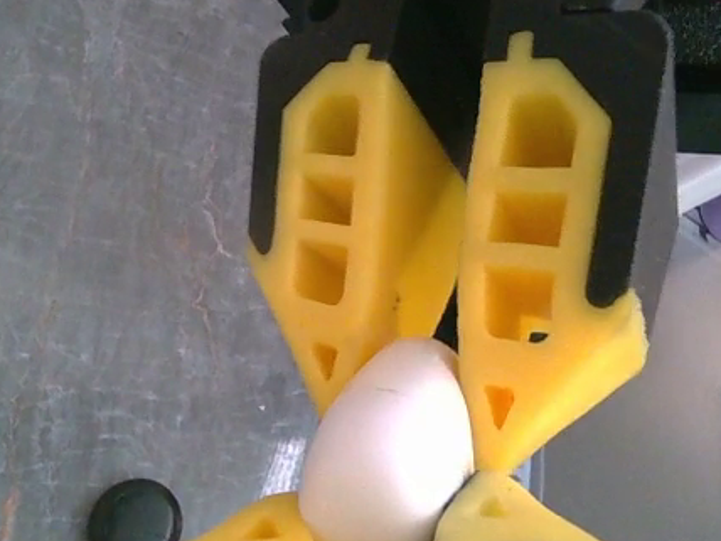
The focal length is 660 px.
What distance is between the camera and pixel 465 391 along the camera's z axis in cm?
9.8

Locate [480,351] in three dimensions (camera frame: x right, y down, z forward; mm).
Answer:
(18, 12, 97)

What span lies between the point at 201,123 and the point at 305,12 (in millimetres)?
404

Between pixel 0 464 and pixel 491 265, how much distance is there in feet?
1.115

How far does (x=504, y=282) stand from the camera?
0.323 feet

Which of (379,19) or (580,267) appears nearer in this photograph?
(580,267)

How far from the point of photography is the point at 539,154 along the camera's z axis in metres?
0.103

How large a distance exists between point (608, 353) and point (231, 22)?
546mm

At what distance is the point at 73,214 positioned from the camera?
42.2 centimetres

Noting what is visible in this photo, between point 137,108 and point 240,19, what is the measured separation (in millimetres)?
148

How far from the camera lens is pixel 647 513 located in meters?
0.591

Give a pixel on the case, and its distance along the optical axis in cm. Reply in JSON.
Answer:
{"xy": [398, 459], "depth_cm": 8.0}

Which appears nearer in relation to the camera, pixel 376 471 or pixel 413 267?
pixel 376 471

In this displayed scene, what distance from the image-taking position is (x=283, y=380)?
453 mm

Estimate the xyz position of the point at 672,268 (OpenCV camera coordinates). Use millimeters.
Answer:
(375, -2, 788)

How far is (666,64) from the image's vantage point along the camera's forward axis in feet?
0.290

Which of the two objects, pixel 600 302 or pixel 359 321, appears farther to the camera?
pixel 359 321

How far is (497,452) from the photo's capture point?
96 mm
